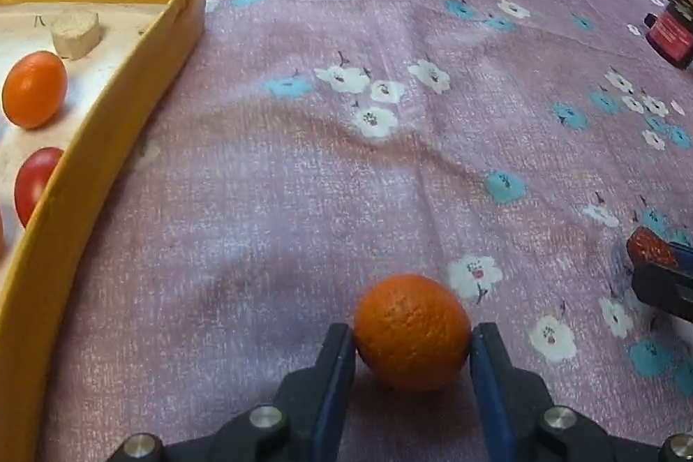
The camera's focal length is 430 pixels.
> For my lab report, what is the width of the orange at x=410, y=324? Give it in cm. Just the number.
3.2
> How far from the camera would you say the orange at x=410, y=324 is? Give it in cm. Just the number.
11.2
